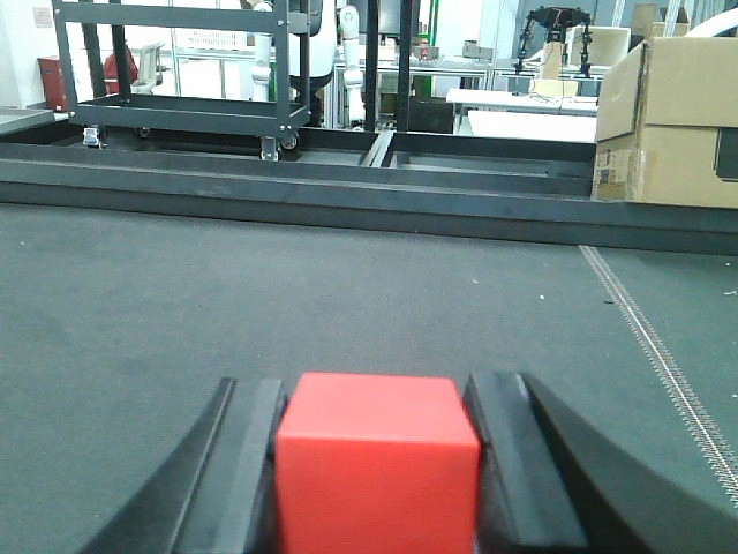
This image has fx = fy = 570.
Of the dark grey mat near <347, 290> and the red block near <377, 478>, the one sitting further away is the dark grey mat.
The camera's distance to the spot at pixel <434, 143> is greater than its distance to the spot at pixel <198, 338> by one hundred nine centimetres.
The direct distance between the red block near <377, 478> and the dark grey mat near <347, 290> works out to seventy centimetres.
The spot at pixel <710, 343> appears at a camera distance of sixty-nine centimetres.
